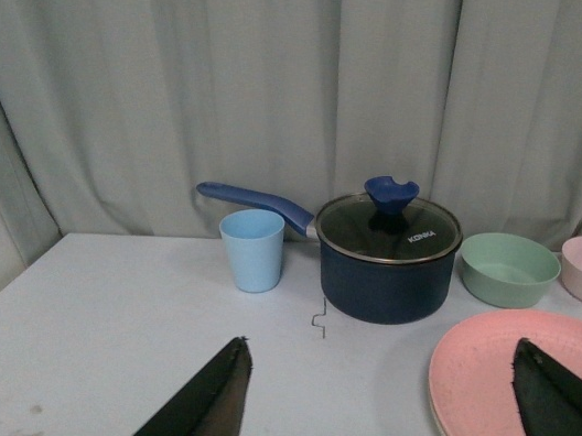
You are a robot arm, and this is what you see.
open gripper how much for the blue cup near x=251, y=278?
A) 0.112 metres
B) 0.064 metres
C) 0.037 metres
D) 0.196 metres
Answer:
B) 0.064 metres
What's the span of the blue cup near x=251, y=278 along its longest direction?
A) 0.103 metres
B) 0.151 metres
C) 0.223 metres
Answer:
A) 0.103 metres
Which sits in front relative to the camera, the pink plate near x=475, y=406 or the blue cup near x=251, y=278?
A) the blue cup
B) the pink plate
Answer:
B) the pink plate
